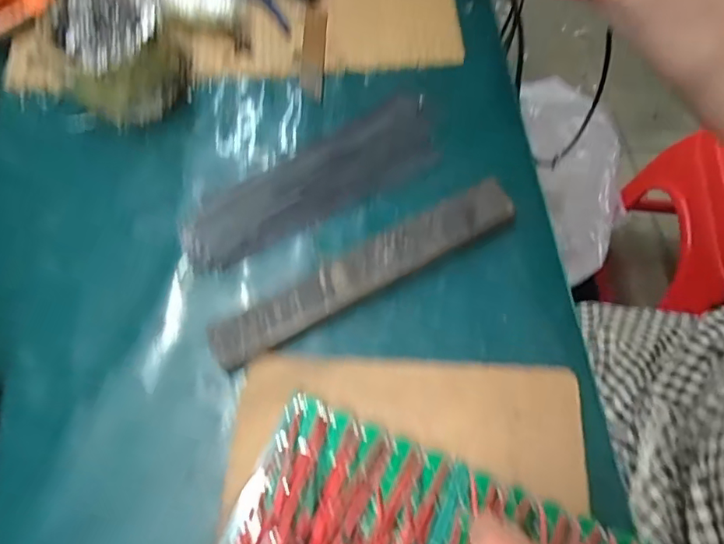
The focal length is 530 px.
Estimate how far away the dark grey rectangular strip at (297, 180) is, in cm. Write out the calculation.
Edges: (188, 256), (431, 119)
Actual size ≈ 19.2 cm
Size in pixels = sqrt((431 - 188)^2 + (256 - 119)^2) = 279 px
Depth = focal length * actual size / size in pixels = 530 * 19.2 / 279 = 36.5 cm
